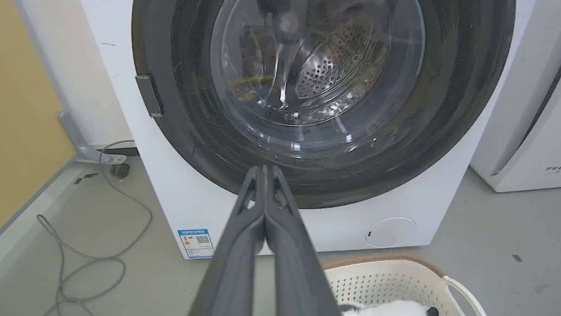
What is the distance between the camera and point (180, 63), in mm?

356 millimeters

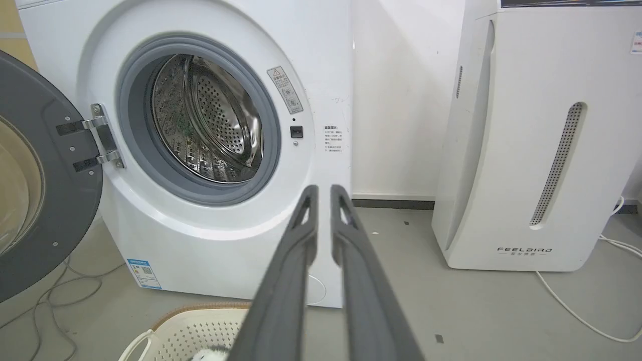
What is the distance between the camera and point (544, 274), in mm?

698 millimeters

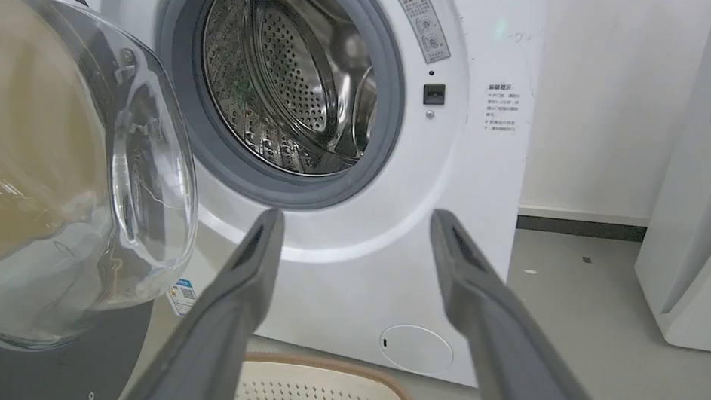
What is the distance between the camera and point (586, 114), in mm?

788 millimeters

